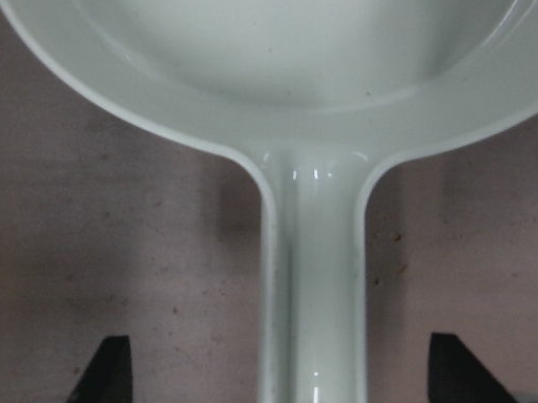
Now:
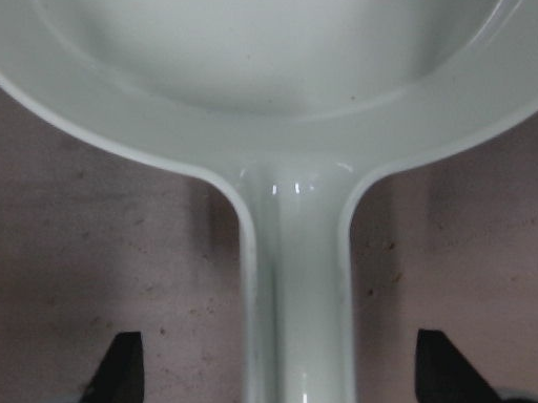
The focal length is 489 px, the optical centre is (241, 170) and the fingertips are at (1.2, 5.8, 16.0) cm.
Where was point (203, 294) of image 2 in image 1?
[215, 276]
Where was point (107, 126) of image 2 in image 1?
[139, 107]
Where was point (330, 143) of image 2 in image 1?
[347, 133]
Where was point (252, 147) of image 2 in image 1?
[273, 134]
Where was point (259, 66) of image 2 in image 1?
[279, 59]
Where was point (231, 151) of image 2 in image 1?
[255, 136]
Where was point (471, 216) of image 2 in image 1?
[475, 212]
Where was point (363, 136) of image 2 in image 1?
[378, 128]
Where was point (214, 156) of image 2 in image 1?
[239, 140]
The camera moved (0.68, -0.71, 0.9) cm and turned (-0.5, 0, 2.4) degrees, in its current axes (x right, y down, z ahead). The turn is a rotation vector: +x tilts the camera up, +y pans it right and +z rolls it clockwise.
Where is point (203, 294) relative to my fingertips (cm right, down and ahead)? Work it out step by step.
In image 1: (215, 276)
Lens distortion: small
Corrected for the turn = (215, 276) rotated by (0.5, 0, -2.4) degrees = (219, 273)
Parallax in y = 273 - 294 = -21 px
Pixels from centre = 273 - 170 = 103 px
Depth = (focal length × move down - pixels from centre × move ahead) / parallax = (489 × (-0.71) - 103 × 0.9) / (-21) = (-347.19 - 92.7) / (-21) = -439.89 / (-21) = 20.9 cm
Right of the camera = (x - centre x) × depth / focal length = (203 - 241) × 20.9 / 489 = -1.6 cm
Down from the camera = (y - centre y) × depth / focal length = (294 - 170) × 20.9 / 489 = 5.3 cm
From the fingertips = (right, down, depth) - fingertips = (-1.6, 5.3, 20.9) - (1.2, 5.8, 16.0) = (-2.8, -0.5, 4.9) cm
Between the fingers? no
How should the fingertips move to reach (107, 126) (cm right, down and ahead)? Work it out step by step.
In image 1: (139, 107)
Lens distortion: small
Corrected for the turn = (139, 107) rotated by (0.5, 0, -2.4) degrees = (136, 107)
Parallax in x = 136 - 107 = 29 px
Pixels from centre = 136 - 241 = -105 px
Depth = (focal length × move right - pixels from centre × move ahead) / parallax = (489 × 0.68 - (-105) × 0.9) / 29 = (332.52 - (-94.5)) / 29 = 427.02 / 29 = 14.7 cm
Right of the camera = (x - centre x) × depth / focal length = (107 - 241) × 14.7 / 489 = -4.0 cm
Down from the camera = (y - centre y) × depth / focal length = (126 - 170) × 14.7 / 489 = -1.3 cm
From the fingertips = (right, down, depth) - fingertips = (-4.0, -1.3, 14.7) - (1.2, 5.8, 16.0) = (-5.2, -7.1, -1.3) cm
Between the fingers? no
